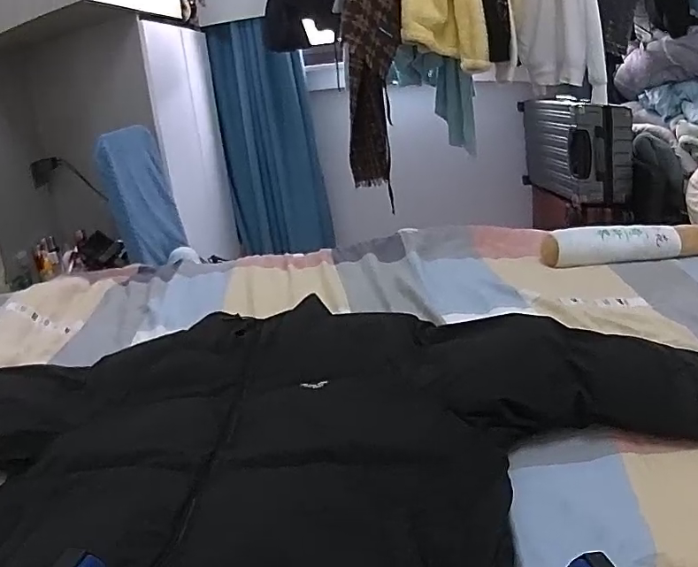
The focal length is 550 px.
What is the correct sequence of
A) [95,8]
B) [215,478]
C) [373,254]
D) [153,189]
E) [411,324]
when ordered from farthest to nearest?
1. [153,189]
2. [95,8]
3. [373,254]
4. [411,324]
5. [215,478]

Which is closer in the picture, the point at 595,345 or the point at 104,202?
the point at 595,345

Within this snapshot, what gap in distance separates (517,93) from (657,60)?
0.723 m

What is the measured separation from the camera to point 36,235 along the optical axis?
1579mm

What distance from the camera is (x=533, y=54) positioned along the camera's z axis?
1.610 metres

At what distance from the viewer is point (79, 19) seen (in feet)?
4.358

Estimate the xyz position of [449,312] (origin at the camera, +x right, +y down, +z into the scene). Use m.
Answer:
(0.158, 0.043, 0.846)

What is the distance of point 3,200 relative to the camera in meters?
1.387

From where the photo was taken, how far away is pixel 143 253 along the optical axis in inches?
54.56

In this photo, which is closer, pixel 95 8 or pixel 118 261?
pixel 95 8

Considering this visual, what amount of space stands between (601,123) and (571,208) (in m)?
0.374

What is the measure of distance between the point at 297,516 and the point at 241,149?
214.2cm

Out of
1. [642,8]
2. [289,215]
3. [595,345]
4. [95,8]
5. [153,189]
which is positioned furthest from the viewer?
[289,215]

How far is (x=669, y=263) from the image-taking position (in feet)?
3.251

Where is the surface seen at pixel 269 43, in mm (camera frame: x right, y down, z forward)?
(-291, -942, 1948)

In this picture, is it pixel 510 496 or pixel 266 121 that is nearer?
pixel 510 496

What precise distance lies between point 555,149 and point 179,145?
1.451 metres

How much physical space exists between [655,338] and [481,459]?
1.378ft

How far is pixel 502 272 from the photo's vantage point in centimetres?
98.3

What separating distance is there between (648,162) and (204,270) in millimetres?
1716

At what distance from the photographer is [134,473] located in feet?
1.622

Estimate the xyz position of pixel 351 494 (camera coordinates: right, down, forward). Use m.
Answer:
(0.003, 0.185, 0.455)

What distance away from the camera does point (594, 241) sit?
0.992m
